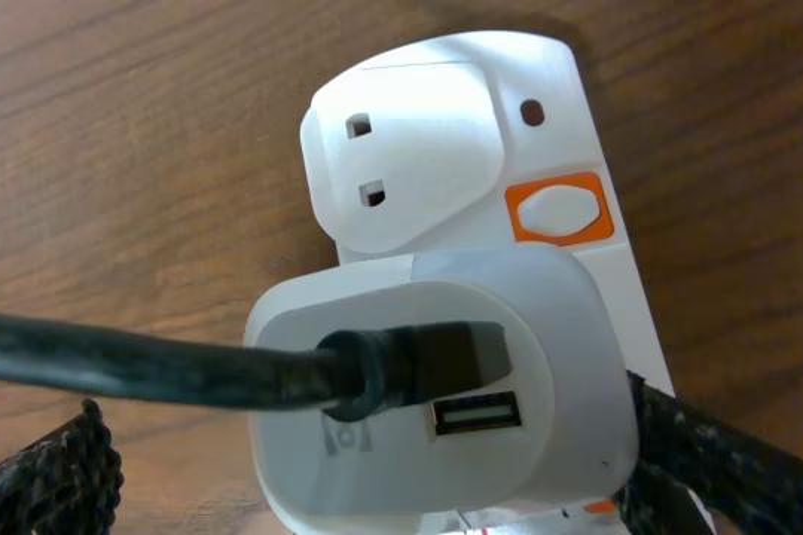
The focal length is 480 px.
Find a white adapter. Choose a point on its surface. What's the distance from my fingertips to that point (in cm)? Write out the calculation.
Where the fingertips would meet: at (335, 442), depth ~ 9.5 cm
White adapter: at (454, 161), depth ~ 11.0 cm
Forward = object depth - fingertip depth = 11.0 - 9.5 = 1.5 cm
Right of the fingertips ~ 2.7 cm
Down from the fingertips ~ -5.9 cm
Straight-line distance = sqrt(forward**2 + right**2 + down**2) = sqrt(1.5**2 + 2.7**2 + (-5.9)**2) = 6.7 cm
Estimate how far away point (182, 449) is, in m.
0.165
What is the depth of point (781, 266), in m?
0.110
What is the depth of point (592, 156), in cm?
10.7
